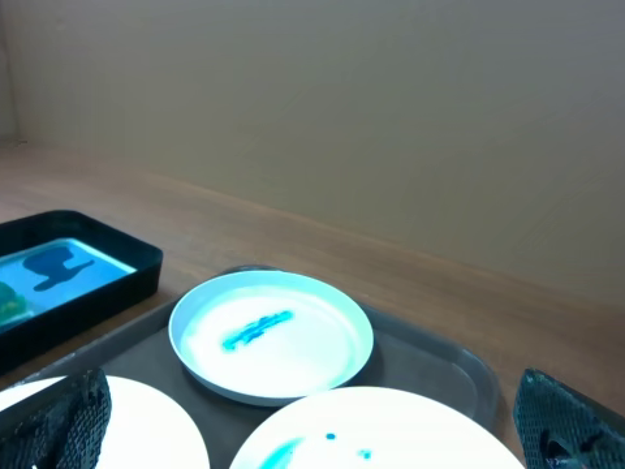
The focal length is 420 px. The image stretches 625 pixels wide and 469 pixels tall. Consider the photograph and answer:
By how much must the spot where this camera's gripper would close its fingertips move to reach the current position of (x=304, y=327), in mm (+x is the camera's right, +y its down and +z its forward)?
(-8, 56, 318)

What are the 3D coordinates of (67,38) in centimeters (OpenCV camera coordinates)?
(-46.2, -36.9, 78.6)

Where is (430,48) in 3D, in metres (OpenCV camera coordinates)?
(0.150, -0.236, 0.535)

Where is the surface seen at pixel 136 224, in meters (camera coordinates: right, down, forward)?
(-0.247, -0.014, 0.591)

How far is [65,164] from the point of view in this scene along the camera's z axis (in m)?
0.785

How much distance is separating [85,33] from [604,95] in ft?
2.712

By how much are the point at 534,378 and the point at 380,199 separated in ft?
1.809

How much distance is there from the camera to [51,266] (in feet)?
1.509

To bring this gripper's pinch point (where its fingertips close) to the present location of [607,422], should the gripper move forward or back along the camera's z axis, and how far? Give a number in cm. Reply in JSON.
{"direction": "back", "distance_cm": 2.7}

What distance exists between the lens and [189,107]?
72.0 cm

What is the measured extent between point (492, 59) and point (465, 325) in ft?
1.050

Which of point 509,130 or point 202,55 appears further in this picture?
point 202,55

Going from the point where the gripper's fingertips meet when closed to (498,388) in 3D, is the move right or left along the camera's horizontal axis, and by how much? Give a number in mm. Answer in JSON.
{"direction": "right", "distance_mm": 162}

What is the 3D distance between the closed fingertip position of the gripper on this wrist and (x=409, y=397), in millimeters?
243

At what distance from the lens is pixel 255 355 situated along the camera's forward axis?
37.2cm

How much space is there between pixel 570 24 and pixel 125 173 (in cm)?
71.9

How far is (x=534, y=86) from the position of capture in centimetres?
50.2

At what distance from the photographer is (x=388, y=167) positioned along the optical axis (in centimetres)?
61.0

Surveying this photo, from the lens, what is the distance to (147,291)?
1.411 ft

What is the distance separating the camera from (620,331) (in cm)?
49.5

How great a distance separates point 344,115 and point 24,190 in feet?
1.668

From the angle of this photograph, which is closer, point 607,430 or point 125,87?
point 607,430

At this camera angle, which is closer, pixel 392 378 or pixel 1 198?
pixel 392 378

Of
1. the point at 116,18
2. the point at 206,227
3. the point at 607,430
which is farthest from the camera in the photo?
the point at 116,18

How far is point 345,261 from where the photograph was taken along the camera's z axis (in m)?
0.570

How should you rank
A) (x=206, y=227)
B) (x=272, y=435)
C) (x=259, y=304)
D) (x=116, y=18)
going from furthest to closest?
(x=116, y=18) → (x=206, y=227) → (x=259, y=304) → (x=272, y=435)

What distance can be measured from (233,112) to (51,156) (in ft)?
1.317
